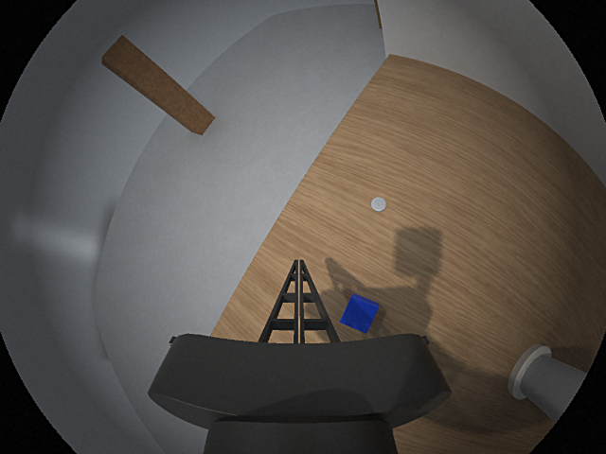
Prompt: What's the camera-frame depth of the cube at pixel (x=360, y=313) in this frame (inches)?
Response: 7.8 in

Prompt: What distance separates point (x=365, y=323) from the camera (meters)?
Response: 0.194 m

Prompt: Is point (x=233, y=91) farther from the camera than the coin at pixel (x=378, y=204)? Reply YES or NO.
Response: YES

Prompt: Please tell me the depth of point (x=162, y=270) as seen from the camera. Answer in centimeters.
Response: 171.7 cm

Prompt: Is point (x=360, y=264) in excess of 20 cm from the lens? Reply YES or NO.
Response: YES

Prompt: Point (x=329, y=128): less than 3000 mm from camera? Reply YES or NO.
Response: YES

